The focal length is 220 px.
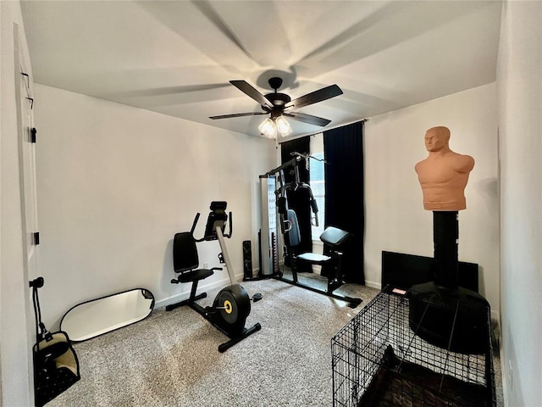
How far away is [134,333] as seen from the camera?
2395mm

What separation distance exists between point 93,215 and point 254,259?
2524 mm

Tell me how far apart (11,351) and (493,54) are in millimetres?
3556

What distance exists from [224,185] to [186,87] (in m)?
1.68

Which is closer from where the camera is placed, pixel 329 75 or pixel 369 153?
pixel 329 75

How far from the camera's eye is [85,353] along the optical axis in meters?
2.10

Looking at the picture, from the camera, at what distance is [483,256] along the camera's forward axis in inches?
100

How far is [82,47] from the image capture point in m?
1.70

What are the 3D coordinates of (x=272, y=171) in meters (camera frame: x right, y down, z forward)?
(0.02, -0.53, 3.75)

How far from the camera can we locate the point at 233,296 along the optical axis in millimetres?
2262

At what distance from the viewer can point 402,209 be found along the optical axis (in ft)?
10.2

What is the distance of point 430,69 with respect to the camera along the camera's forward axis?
212 cm

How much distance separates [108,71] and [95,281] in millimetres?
2198

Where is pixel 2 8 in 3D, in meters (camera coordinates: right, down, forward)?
(-1.09, -0.79, 0.91)

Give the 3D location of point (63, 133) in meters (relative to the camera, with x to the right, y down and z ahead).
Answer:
(-2.16, -0.73, 2.34)

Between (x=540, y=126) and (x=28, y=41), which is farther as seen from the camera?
(x=28, y=41)

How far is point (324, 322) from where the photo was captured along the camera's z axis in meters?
2.49

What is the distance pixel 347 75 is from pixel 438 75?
90 centimetres

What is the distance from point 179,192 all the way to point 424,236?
340cm

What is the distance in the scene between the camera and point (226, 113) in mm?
3096

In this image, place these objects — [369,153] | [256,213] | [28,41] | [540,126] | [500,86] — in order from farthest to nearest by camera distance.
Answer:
[256,213] > [369,153] > [500,86] > [28,41] > [540,126]

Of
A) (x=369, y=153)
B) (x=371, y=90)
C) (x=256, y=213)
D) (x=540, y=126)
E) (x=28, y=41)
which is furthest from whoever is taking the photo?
(x=256, y=213)

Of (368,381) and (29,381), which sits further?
(368,381)
